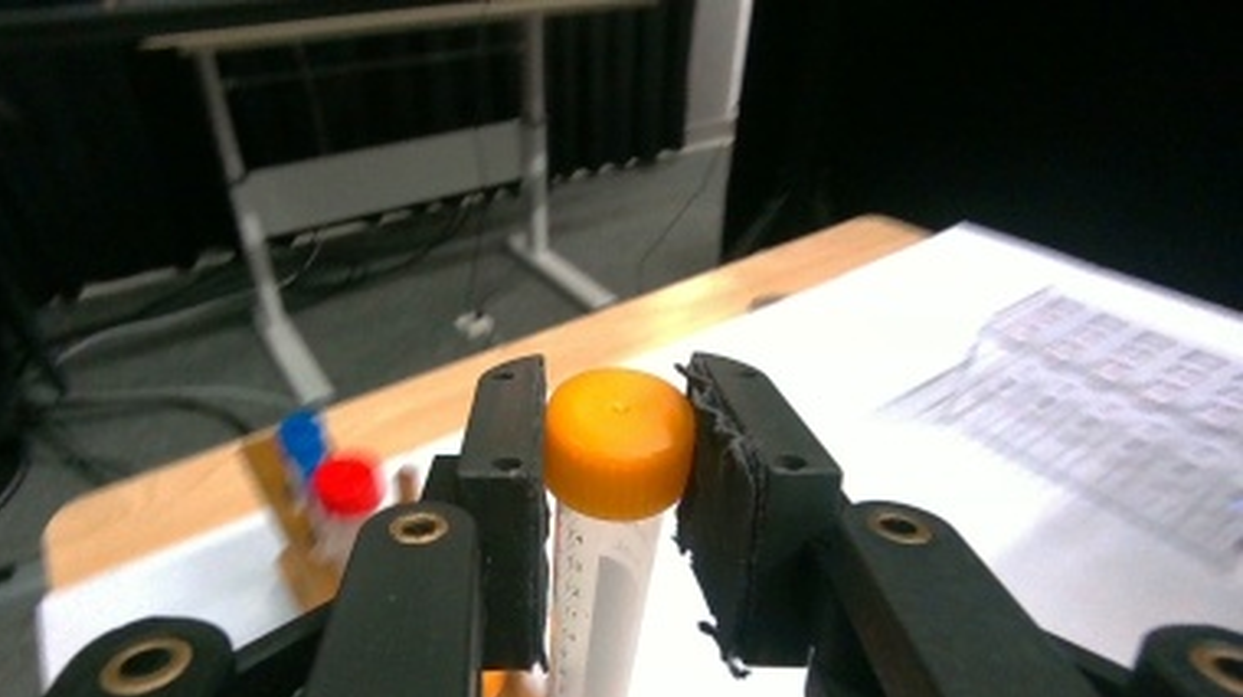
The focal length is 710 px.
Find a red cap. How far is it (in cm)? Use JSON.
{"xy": [345, 485], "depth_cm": 21.4}
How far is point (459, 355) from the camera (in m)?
1.616
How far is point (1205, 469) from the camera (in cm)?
34.3
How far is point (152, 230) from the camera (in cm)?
185.5
